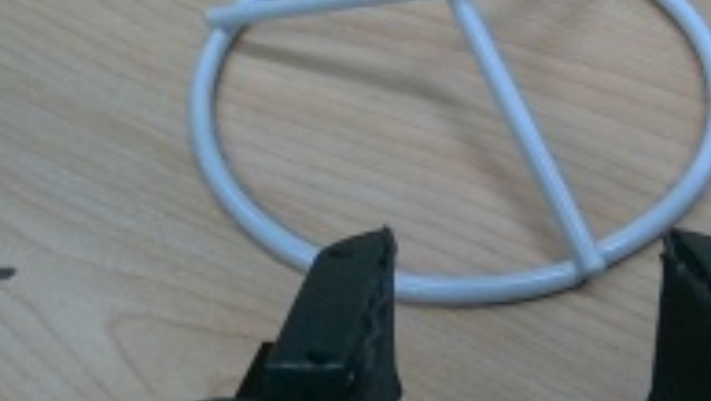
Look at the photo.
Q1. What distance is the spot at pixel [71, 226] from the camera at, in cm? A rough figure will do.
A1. Maybe 19 centimeters.

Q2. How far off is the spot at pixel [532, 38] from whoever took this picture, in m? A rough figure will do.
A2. I'd estimate 0.22 meters.

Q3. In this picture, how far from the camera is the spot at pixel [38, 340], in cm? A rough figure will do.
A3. About 17 centimeters.

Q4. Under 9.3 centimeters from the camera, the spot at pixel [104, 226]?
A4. no

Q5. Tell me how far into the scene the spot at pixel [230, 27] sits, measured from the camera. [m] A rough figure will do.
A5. The depth is 0.22 meters.

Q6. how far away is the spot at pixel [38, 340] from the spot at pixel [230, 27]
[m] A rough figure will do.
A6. That's roughly 0.10 meters.

